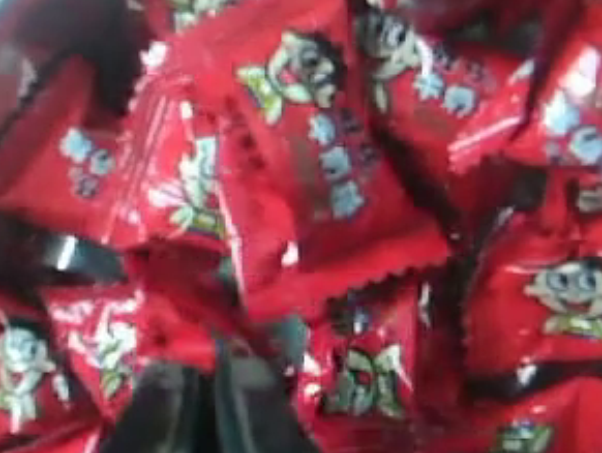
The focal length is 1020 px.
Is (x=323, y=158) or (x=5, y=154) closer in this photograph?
(x=323, y=158)

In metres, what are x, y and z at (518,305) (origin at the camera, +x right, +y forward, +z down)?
(0.031, 0.152, 0.011)

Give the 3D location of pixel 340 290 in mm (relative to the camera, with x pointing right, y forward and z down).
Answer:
(6, 147, 9)

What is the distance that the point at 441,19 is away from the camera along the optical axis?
14.2 cm

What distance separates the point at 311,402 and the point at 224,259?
0.083 feet

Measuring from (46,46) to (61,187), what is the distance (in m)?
0.024

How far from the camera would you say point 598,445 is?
150mm

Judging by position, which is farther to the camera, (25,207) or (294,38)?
(25,207)

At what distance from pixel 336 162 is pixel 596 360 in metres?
0.049

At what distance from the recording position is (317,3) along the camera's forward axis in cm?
14.1

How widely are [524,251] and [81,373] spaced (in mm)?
73

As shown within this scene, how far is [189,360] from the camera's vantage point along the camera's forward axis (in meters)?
0.150

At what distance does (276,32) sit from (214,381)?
0.054 metres

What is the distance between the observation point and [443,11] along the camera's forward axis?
0.140 meters

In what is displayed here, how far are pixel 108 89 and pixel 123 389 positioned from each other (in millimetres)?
47

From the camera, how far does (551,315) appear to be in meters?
0.151

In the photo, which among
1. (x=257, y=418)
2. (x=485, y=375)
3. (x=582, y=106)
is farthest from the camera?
(x=485, y=375)

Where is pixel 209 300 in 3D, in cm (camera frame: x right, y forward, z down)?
(-1.4, 15.5, 1.1)

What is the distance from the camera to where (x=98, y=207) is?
0.160 m

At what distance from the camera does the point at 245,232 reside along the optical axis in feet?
0.479

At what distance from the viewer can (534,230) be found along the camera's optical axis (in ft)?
0.487

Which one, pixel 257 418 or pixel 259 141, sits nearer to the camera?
pixel 257 418

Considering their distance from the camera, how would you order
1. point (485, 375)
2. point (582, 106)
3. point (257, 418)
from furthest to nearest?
point (485, 375) > point (582, 106) > point (257, 418)
